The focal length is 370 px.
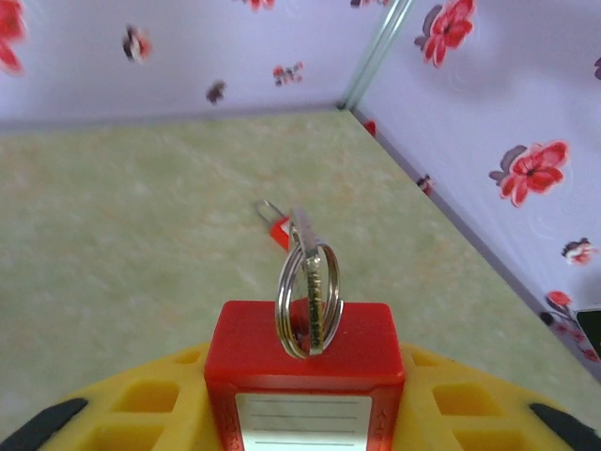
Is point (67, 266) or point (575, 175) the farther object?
point (575, 175)

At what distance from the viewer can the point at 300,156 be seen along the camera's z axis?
611mm

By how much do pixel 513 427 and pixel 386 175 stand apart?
2.092 feet

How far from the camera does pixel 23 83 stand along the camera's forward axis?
1.428 ft

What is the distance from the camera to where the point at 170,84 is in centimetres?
54.5

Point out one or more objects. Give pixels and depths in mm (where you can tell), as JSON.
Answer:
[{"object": "key", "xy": [309, 245]}, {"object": "steel ring", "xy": [283, 303]}, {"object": "red labelled block", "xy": [302, 365], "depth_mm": 72}]

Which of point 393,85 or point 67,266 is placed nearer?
point 67,266

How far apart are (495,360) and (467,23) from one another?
1.705ft

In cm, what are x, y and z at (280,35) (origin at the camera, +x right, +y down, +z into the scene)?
(-3.2, -30.4, 58.7)

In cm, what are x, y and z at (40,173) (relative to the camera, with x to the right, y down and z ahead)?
(-29.5, -5.9, 41.5)

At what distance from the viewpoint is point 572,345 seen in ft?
1.893

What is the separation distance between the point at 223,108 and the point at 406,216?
0.362m

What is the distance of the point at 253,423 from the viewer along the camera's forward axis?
2.96 inches

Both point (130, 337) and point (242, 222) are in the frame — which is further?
point (242, 222)

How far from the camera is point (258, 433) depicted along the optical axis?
7.7 centimetres

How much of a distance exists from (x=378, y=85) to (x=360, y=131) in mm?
106

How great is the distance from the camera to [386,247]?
54.6 cm

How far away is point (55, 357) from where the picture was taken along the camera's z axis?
0.308 m
